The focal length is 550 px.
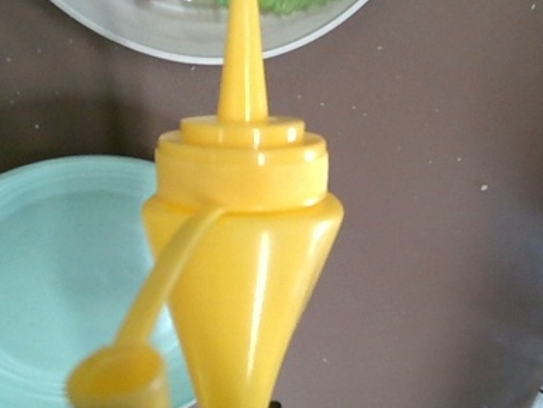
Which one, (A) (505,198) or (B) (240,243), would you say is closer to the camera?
(B) (240,243)

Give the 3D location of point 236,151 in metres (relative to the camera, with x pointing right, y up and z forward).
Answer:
(-0.007, 0.011, 0.114)

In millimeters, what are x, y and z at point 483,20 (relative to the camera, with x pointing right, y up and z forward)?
(122, 105, 317)

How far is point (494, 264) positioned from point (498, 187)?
2.97 inches

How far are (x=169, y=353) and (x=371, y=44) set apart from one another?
0.225 metres

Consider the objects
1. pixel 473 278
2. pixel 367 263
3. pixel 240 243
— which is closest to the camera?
pixel 240 243

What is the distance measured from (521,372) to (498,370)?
0.034 meters

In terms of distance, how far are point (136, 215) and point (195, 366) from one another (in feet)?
0.632

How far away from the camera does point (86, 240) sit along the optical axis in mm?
302

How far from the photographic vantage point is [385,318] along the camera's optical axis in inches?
16.63

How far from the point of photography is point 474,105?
345mm

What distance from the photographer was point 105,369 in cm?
10.1

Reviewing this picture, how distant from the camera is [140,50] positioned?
0.243 m

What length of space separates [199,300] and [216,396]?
2.3 centimetres

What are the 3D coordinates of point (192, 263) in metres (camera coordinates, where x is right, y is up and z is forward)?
(-0.016, -0.013, 0.114)

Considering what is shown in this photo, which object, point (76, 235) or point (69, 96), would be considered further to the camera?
point (76, 235)

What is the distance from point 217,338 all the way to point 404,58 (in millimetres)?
242

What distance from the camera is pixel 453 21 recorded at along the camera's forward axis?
0.312m

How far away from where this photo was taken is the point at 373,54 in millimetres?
307

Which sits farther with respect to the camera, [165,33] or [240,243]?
[165,33]

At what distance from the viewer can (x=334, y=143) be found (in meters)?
0.328

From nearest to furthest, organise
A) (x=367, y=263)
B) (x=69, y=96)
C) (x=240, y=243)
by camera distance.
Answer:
1. (x=240, y=243)
2. (x=69, y=96)
3. (x=367, y=263)

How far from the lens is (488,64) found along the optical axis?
1.094ft
